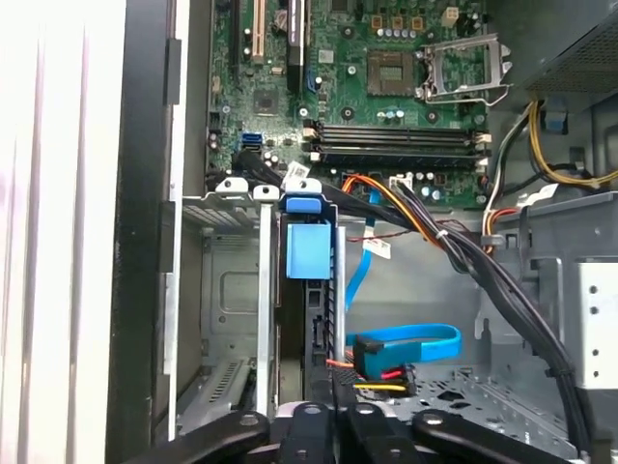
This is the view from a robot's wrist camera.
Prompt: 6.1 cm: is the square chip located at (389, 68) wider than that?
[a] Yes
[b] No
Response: b

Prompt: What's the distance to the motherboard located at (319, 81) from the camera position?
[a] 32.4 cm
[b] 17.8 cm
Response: a

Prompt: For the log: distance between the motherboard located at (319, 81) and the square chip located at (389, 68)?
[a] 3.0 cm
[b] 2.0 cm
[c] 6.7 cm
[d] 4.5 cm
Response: c

